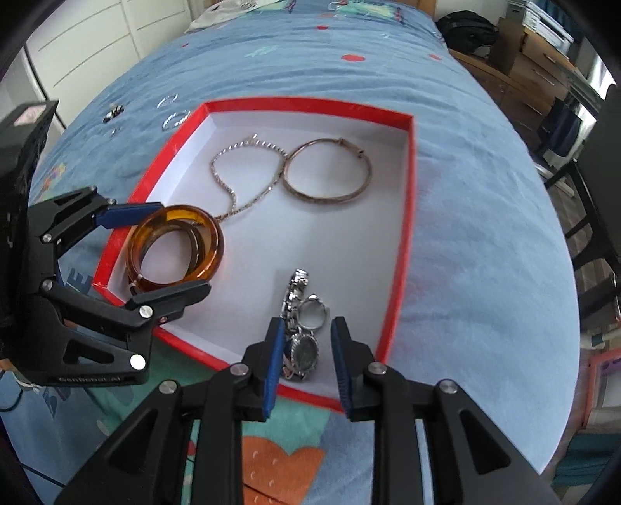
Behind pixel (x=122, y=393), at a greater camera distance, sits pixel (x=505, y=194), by 4.1 centimeters.
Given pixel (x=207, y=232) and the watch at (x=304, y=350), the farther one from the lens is pixel (x=207, y=232).
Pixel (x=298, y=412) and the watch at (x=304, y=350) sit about 3.7 centimeters from each other.
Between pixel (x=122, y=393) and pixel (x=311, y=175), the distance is 23.6 centimeters.
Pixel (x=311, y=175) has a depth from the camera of 18.1 centimeters.
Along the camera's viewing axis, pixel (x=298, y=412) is 11.3 centimeters out.
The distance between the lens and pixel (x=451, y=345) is 11.9 centimeters.
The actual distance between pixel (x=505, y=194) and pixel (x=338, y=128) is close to 17.4 centimeters.
